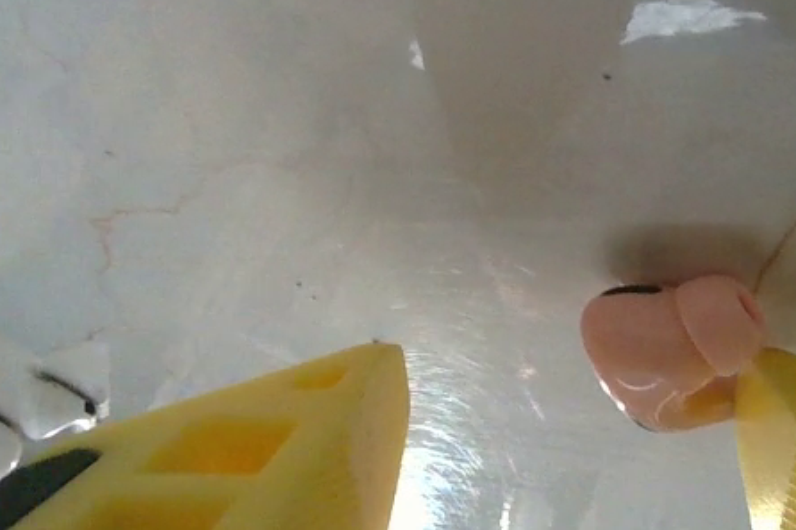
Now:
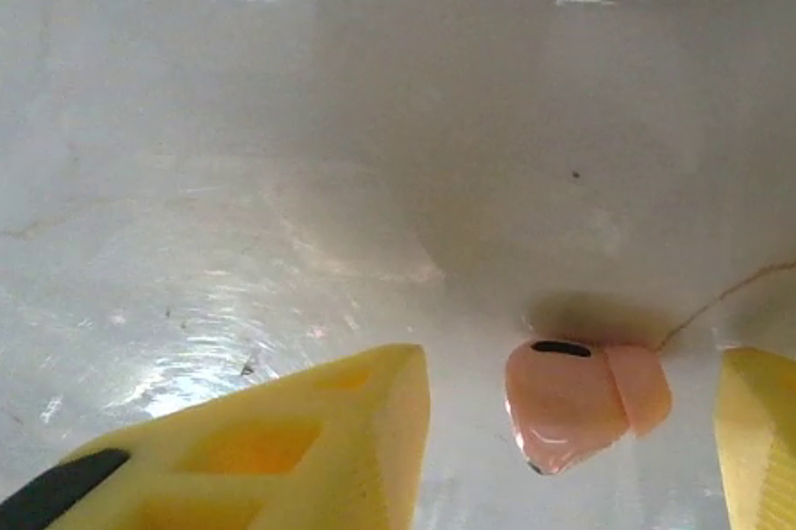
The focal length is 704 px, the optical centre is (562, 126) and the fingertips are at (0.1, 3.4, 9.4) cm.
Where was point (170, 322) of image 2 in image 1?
[299, 291]
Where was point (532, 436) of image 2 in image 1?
[617, 384]
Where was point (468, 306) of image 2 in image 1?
[542, 252]
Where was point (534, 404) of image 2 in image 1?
[613, 350]
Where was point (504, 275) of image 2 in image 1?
[570, 215]
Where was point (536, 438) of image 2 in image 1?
[621, 386]
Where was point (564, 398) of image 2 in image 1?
[642, 342]
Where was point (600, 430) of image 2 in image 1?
[683, 373]
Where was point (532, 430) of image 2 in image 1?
[616, 379]
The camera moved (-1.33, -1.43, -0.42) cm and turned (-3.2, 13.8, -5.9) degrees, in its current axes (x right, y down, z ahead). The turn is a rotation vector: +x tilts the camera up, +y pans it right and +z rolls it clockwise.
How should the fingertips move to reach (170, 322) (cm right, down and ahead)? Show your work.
In image 1: (299, 291)
Lens distortion: small
Corrected for the turn = (299, 291) rotated by (3.2, -13.8, 5.9) degrees = (70, 229)
Parallax in x = 70 - 170 = -100 px
Pixels from centre = 70 - 562 = -492 px
Depth = (focal length * move right - pixels from centre * move ahead) / parallax = (704 * (-1.33) - (-492) * (-0.42)) / (-100) = (-936.32 - 206.64) / (-100) = -1142.96 / (-100) = 11.4 cm
Right of the camera = (x - centre x) * depth / focal length = (170 - 562) * 11.4 / 704 = -6.3 cm
Down from the camera = (y - centre y) * depth / focal length = (322 - 126) * 11.4 / 704 = 3.2 cm
From the fingertips = (right, down, depth) - fingertips = (-6.3, 3.2, 11.4) - (0.1, 3.4, 9.4) = (-6.4, -0.2, 2.0) cm
Between the fingers? no
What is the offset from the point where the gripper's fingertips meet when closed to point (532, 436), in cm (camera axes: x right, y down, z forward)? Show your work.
In image 1: (617, 384)
Lens distortion: small
Corrected for the turn = (617, 384) rotated by (3.2, -13.8, 5.9) degrees = (422, 339)
Parallax in x = 422 - 532 = -110 px
Pixels from centre = 422 - 562 = -140 px
Depth = (focal length * move right - pixels from centre * move ahead) / parallax = (704 * (-1.33) - (-140) * (-0.42)) / (-110) = (-936.32 - 58.8) / (-110) = -995.12 / (-110) = 9.0 cm
Right of the camera = (x - centre x) * depth / focal length = (532 - 562) * 9.0 / 704 = -0.4 cm
Down from the camera = (y - centre y) * depth / focal length = (436 - 126) * 9.0 / 704 = 4.0 cm
From the fingertips = (right, down, depth) - fingertips = (-0.4, 4.0, 9.0) - (0.1, 3.4, 9.4) = (-0.5, 0.6, -0.4) cm
Between the fingers? yes
